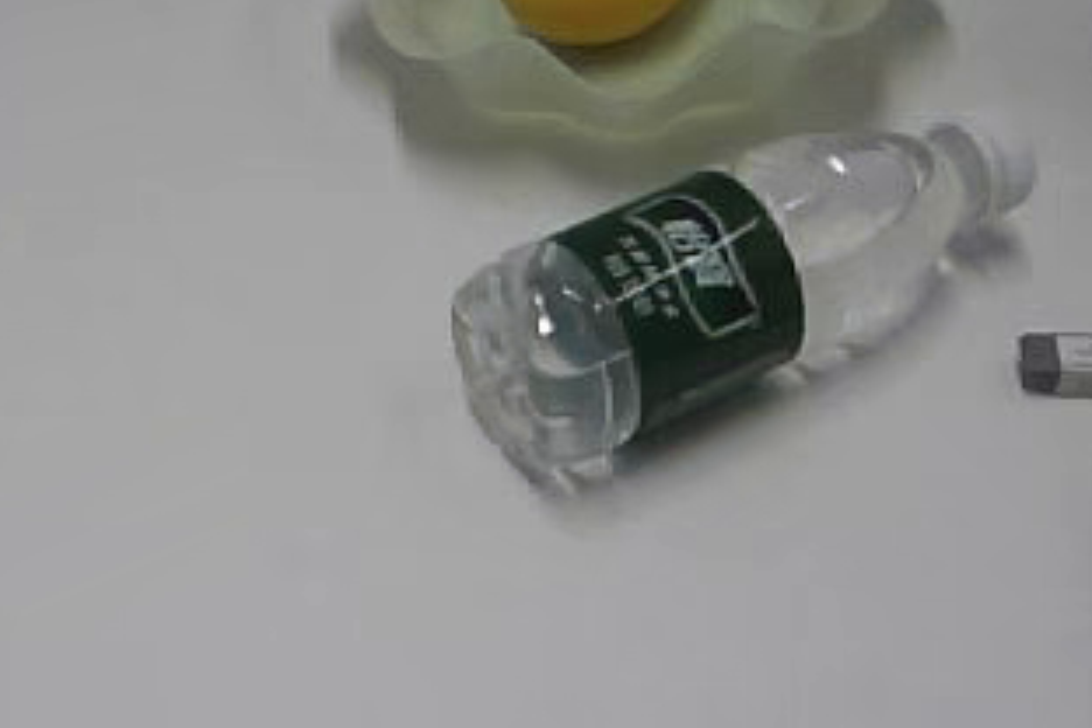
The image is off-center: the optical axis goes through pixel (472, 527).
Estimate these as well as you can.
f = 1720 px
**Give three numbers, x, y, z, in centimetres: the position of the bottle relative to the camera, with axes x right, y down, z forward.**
(8.4, -7.1, 45.0)

